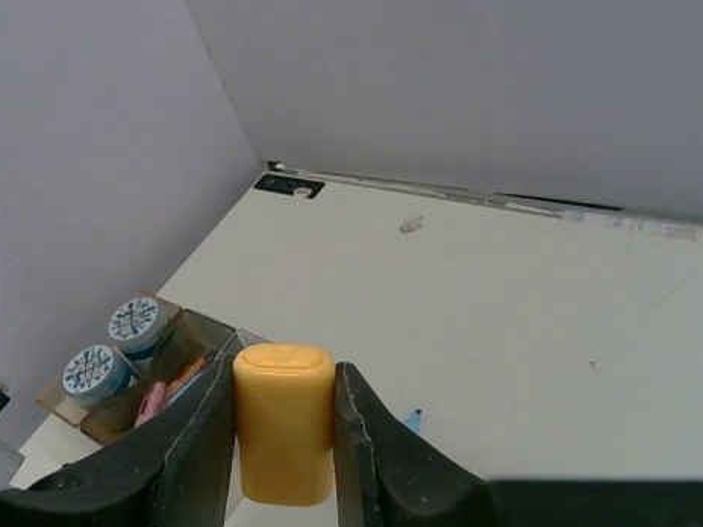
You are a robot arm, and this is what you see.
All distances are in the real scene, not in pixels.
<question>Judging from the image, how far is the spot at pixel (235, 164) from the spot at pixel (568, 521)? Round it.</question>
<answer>0.87 meters</answer>
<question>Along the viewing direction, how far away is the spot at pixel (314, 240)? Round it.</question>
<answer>0.73 meters</answer>
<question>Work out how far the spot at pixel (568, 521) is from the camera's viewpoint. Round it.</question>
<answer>0.03 meters</answer>
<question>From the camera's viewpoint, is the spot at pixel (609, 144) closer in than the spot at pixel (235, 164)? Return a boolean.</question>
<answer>true</answer>
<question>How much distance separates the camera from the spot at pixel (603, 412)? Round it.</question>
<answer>0.49 meters</answer>
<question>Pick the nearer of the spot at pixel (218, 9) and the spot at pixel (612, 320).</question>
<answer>the spot at pixel (612, 320)</answer>
